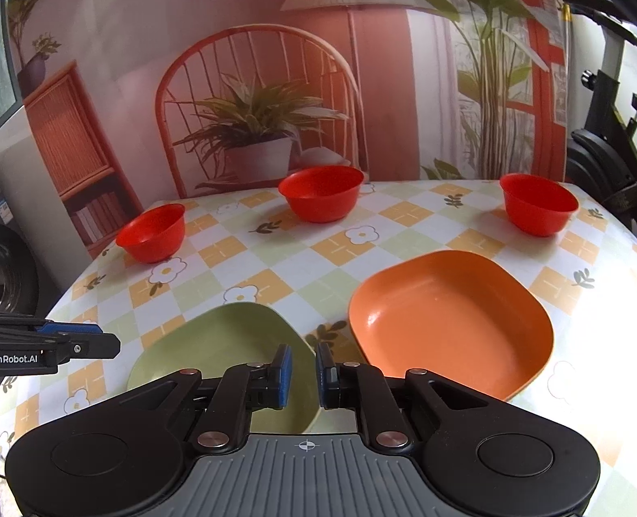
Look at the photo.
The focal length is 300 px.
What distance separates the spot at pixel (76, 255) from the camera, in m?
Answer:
1.044m, roughly.
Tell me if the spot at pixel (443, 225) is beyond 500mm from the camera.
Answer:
no
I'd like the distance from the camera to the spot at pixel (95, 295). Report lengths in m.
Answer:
It's about 0.362m away.
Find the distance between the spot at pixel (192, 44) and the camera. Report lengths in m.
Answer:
That's 0.435m.
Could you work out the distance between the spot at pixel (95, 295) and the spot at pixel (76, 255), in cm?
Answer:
Estimated: 101.1cm.
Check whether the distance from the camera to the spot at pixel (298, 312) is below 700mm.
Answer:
yes
